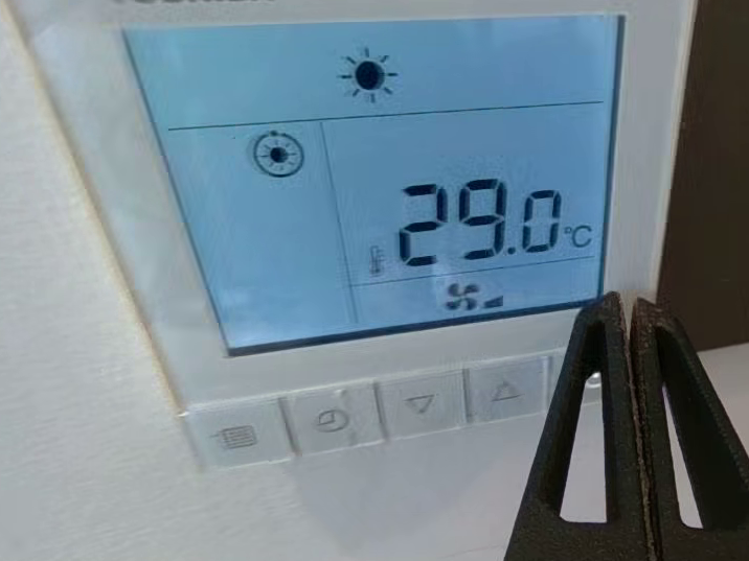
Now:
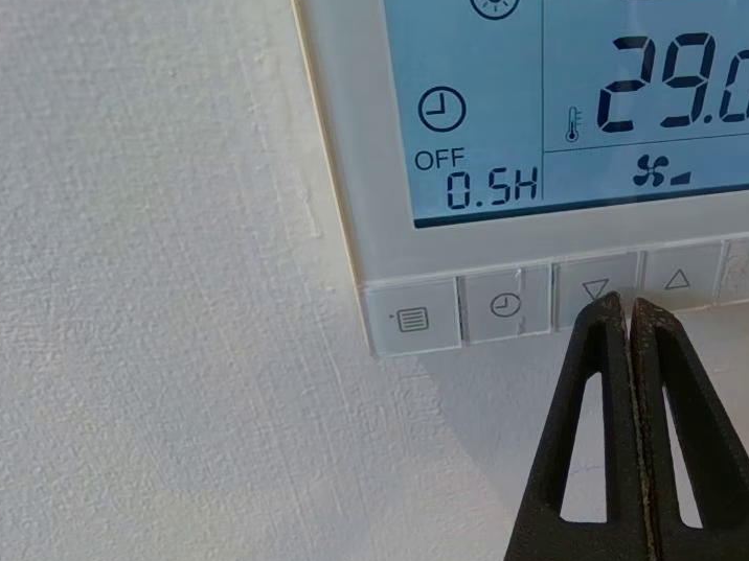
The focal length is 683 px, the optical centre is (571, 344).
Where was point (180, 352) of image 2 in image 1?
[20, 463]
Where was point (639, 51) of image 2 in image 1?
[431, 197]
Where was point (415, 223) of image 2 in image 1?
[229, 352]
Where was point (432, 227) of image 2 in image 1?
[246, 355]
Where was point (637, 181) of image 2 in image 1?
[450, 306]
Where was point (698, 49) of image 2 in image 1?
[489, 193]
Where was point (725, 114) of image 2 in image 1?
[528, 245]
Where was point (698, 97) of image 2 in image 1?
[498, 233]
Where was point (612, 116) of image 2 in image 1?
[414, 252]
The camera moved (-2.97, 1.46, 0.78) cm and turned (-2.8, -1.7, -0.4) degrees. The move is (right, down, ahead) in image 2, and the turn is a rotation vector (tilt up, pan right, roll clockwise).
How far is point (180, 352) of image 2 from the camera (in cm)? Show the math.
In image 1: (20, 463)
Lens distortion: small
Corrected for the turn = (20, 463) rotated by (2.8, 1.7, 0.4) degrees = (56, 423)
Disparity in x = 56 - 180 = -124 px
Pixels from centre = 56 - 571 = -515 px
Depth = (focal length * move right - pixels from centre * move ahead) / disparity = (683 * (-2.97) - (-515) * 0.78) / (-124) = (-2028.51 - (-401.7)) / (-124) = -1626.81 / (-124) = 13.1 cm
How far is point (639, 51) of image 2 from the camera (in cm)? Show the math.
In image 1: (431, 197)
Lens distortion: small
Corrected for the turn = (431, 197) rotated by (2.8, 1.7, 0.4) degrees = (452, 162)
Disparity in x = 452 - 639 = -187 px
Pixels from centre = 452 - 571 = -119 px
Depth = (focal length * move right - pixels from centre * move ahead) / disparity = (683 * (-2.97) - (-119) * 0.78) / (-187) = (-2028.51 - (-92.82)) / (-187) = -1935.69 / (-187) = 10.4 cm
